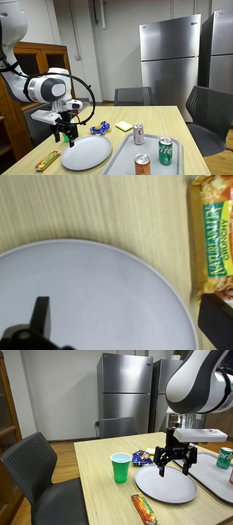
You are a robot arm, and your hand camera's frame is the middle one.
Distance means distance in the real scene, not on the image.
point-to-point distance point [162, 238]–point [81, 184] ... 9.2 cm
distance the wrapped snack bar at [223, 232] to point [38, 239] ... 16.4 cm
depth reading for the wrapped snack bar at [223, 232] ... 25.9 cm
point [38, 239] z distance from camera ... 25.1 cm
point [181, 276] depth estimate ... 28.8 cm
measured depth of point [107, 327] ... 27.8 cm
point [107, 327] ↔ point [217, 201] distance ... 15.0 cm
